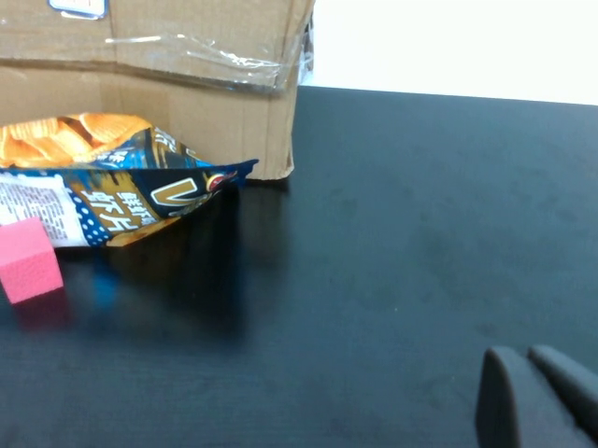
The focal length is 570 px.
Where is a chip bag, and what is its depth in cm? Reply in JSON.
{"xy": [106, 179], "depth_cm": 37.1}
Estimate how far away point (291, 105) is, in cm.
46.0
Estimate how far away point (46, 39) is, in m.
0.414
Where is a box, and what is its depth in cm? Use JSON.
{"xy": [229, 125], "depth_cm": 46.8}
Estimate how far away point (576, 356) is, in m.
0.397
